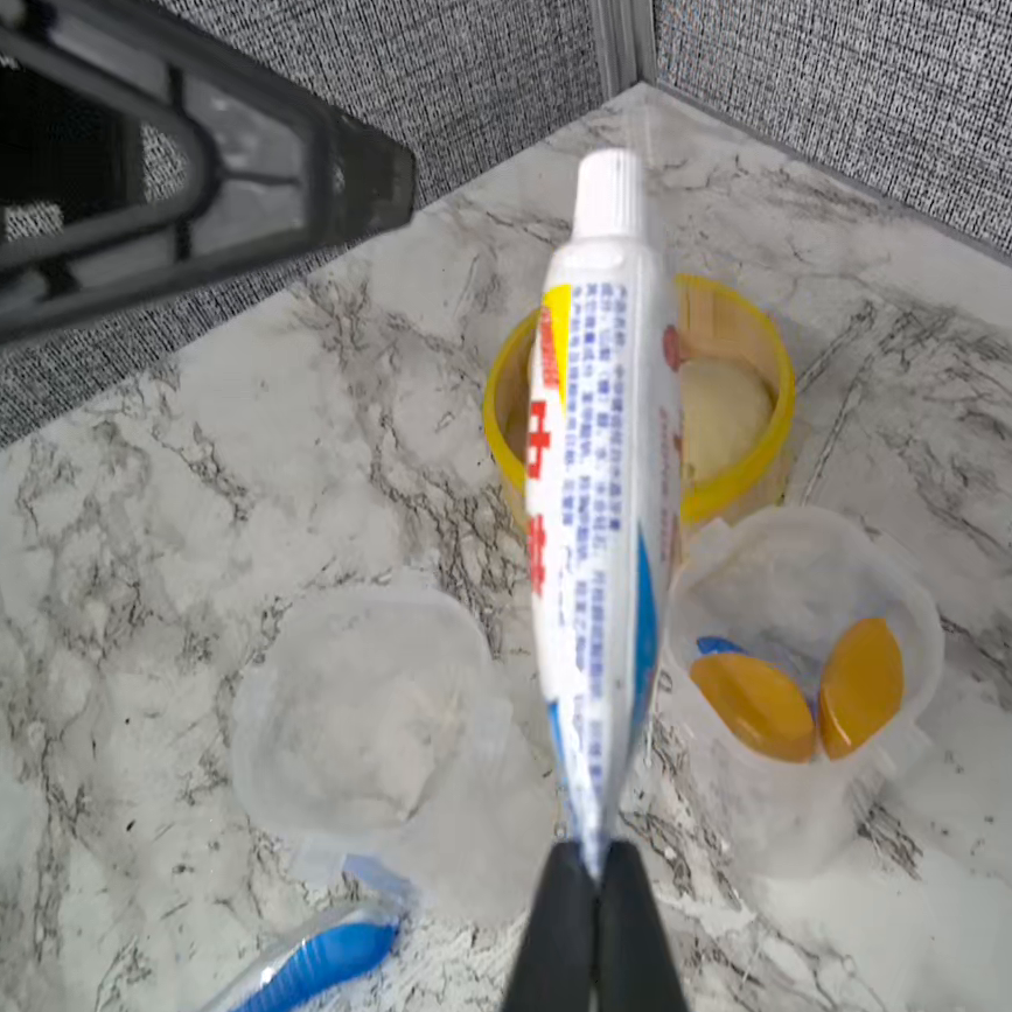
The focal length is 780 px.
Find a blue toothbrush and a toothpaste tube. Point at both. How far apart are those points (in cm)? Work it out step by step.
Blue toothbrush: at (340, 943), depth ~ 31.5 cm
Toothpaste tube: at (605, 355), depth ~ 10.3 cm
Gap across the image ~ 22.3 cm
Depth gap = 31.5 - 10.3 = 21.2 cm
Total distance = sqrt(gap across the image**2 + depth gap**2) = sqrt(22.3**2 + 21.2**2) = 30.8 cm
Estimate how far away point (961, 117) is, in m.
0.541
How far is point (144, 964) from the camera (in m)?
0.337
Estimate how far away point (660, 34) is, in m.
0.755
